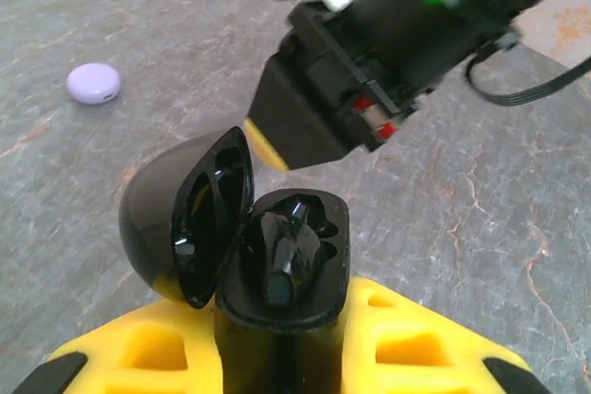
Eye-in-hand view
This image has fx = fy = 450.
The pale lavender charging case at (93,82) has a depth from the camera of 16.8 in.
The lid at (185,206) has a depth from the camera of 2.7 in.
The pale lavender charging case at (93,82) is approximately 1.9 in in width.
